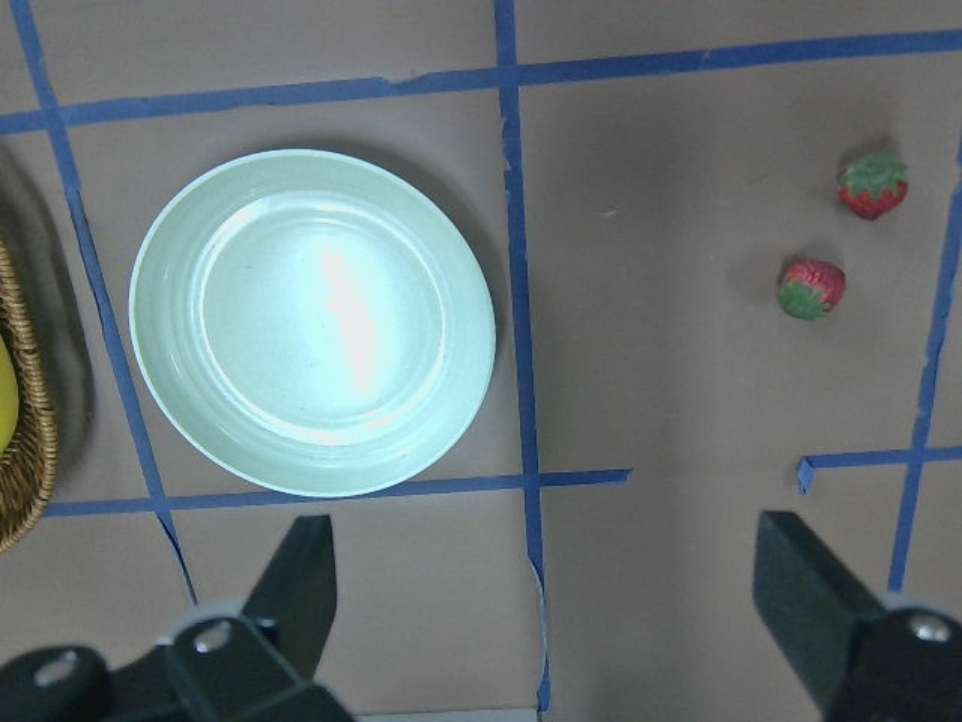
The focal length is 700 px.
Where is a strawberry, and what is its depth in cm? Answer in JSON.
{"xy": [874, 184], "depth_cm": 34.6}
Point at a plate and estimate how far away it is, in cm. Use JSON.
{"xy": [311, 316], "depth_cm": 39.5}
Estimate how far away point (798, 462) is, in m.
0.43
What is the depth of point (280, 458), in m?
0.42
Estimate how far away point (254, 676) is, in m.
0.09
